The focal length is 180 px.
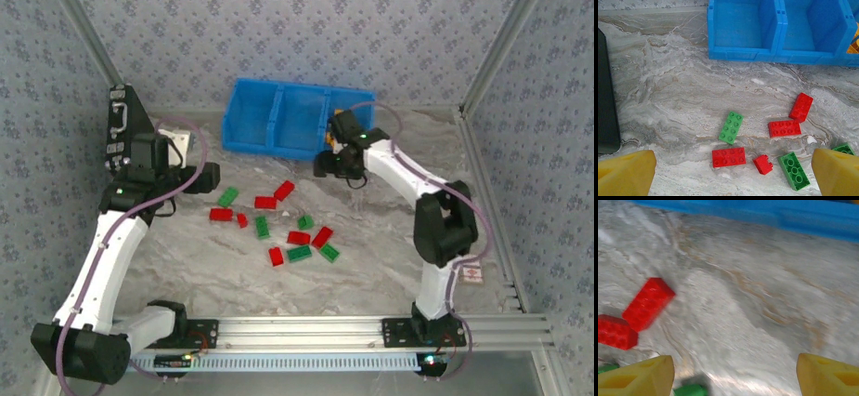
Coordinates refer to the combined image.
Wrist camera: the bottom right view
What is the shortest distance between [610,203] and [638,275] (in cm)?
10.2

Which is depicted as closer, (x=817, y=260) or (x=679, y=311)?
(x=817, y=260)

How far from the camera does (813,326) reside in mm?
180

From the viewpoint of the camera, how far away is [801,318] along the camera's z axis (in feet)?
0.599

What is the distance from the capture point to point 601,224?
0.241 metres

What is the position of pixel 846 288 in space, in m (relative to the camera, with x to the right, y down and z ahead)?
(0.115, -0.009, 0.169)

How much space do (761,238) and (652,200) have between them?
116 mm

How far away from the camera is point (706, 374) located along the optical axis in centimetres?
21.8

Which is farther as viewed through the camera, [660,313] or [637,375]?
[660,313]

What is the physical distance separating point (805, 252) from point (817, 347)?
0.319ft

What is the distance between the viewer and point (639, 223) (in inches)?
8.88

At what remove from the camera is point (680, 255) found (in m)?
0.214

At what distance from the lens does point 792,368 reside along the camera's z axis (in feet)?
0.622

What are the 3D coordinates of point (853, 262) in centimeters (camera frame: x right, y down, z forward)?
(11.9, -3.5, 16.5)

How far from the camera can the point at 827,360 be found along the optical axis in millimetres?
79

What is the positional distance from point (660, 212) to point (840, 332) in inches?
9.53
